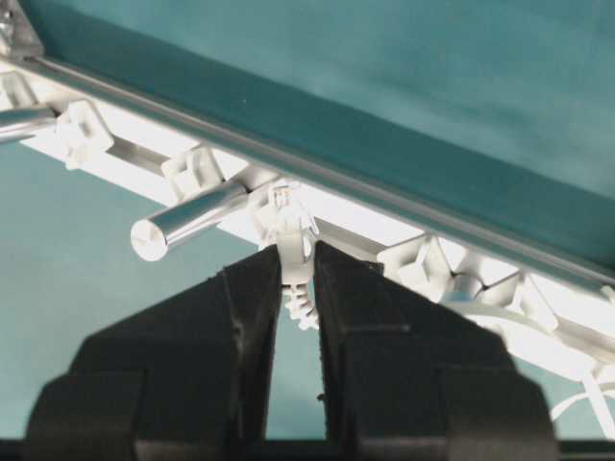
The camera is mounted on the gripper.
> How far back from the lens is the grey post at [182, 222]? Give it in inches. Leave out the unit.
7.0
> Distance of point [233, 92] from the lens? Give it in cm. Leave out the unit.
23.9
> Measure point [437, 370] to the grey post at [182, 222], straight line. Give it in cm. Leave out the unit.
11.3
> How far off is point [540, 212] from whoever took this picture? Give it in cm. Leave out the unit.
20.8
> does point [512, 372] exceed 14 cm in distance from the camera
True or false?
false
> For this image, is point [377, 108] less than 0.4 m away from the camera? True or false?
true
